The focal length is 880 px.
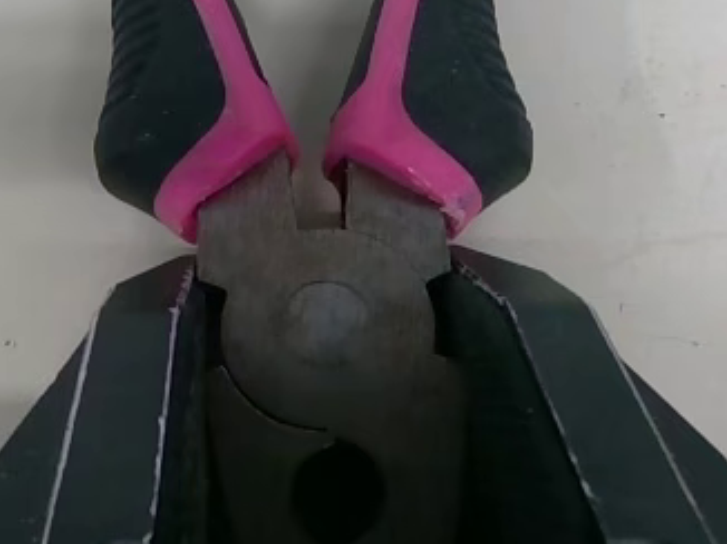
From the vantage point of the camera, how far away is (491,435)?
0.259ft

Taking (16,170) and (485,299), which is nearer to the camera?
(485,299)

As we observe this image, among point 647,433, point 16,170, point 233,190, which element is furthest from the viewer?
point 16,170

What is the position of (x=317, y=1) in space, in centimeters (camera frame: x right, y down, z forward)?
(-0.7, -4.0, 12.7)

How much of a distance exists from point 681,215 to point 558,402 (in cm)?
5.9

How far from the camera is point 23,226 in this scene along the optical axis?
0.365 ft

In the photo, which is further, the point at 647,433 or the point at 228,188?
the point at 228,188

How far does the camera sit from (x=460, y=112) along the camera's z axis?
0.095 meters

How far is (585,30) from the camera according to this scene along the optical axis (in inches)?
5.17

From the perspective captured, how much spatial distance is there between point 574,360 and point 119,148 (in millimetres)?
50

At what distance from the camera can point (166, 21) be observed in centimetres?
9.6

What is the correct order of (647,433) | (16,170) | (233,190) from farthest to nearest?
1. (16,170)
2. (233,190)
3. (647,433)

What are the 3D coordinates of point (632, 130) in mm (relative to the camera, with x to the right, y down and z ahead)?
(36, -20, 125)

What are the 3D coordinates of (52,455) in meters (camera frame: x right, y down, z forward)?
(-0.023, 0.014, 0.063)

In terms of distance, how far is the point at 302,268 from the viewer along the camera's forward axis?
8.4 centimetres

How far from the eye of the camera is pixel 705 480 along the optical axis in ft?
0.217

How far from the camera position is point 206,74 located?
0.092m

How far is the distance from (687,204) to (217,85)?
6.5 cm

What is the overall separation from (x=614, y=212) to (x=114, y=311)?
0.069m

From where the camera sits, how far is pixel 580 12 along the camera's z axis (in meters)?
0.133

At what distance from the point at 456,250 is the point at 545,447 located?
30mm
